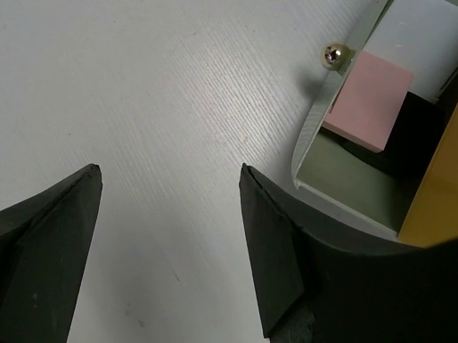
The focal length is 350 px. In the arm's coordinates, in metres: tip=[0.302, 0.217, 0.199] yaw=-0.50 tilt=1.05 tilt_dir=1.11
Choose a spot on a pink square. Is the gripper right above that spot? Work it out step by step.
Pink square: pixel (363, 113)
Spot straight below the gripper: (189, 182)
Gap right in the picture ~ 0.139 m
Gap up in the picture ~ 0.053 m
Picture right, in the arm's axes = (cos(yaw), sin(yaw)) = (cos(-0.50), sin(-0.50)) = (0.878, -0.479)
Picture up, in the arm's axes = (-sin(yaw), cos(yaw)) = (0.479, 0.878)
Move = gap right * picture right + gap up * picture up = 0.139 * (0.878, -0.479) + 0.053 * (0.479, 0.878) = (0.147, -0.020) m
Goal = tip + move = (0.302, 0.217) + (0.147, -0.020) = (0.449, 0.197) m
Length of the move = sqrt(0.147**2 + (-0.020)**2) = 0.148 m
Lined up (within 0.02 m)? 0.148 >= 0.02, so no
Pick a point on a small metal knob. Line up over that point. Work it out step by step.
Small metal knob: pixel (336, 53)
Spot straight below the gripper: (189, 182)
Gap right in the picture ~ 0.117 m
Gap up in the picture ~ 0.098 m
Picture right, in the arm's axes = (cos(yaw), sin(yaw)) = (cos(-0.50), sin(-0.50)) = (0.878, -0.479)
Picture up, in the arm's axes = (-sin(yaw), cos(yaw)) = (0.479, 0.878)
Move = gap right * picture right + gap up * picture up = 0.117 * (0.878, -0.479) + 0.098 * (0.479, 0.878) = (0.150, 0.030) m
Goal = tip + move = (0.302, 0.217) + (0.150, 0.030) = (0.452, 0.247) m
Length of the move = sqrt(0.150**2 + 0.030**2) = 0.153 m
Already lined up (within 0.02 m)? 0.153 >= 0.02, so no
